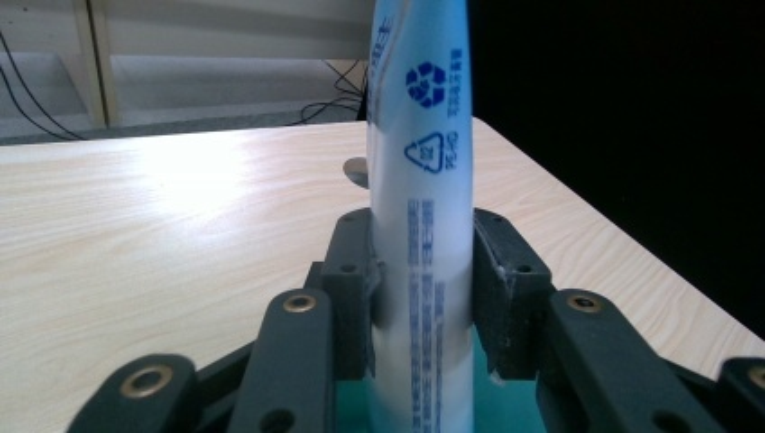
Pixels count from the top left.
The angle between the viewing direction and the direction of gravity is 52 deg.
